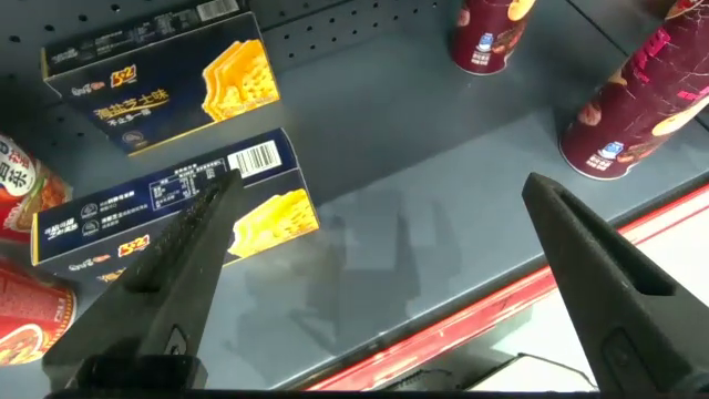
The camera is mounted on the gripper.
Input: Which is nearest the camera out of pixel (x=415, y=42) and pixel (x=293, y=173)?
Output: pixel (x=293, y=173)
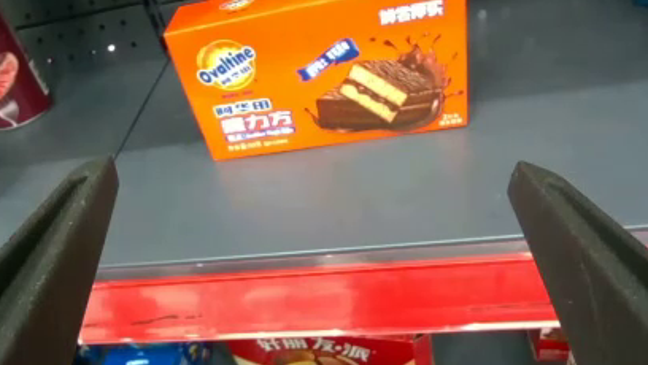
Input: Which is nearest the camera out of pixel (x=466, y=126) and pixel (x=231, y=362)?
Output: pixel (x=466, y=126)
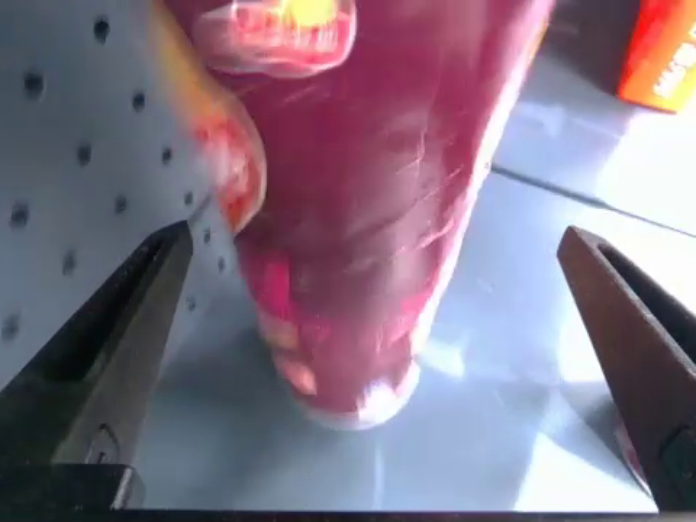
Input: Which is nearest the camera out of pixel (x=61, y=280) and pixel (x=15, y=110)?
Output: pixel (x=15, y=110)
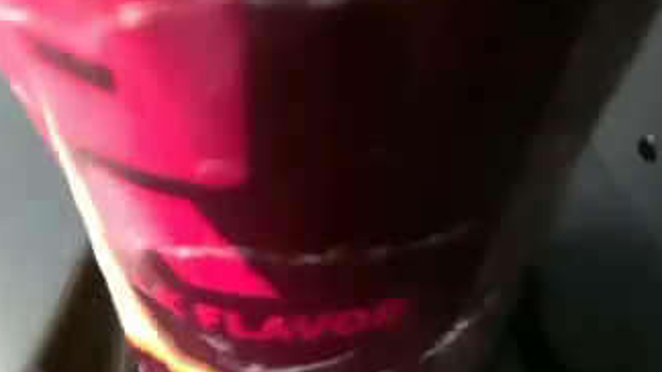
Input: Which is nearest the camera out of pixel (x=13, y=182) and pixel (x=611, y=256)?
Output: pixel (x=611, y=256)
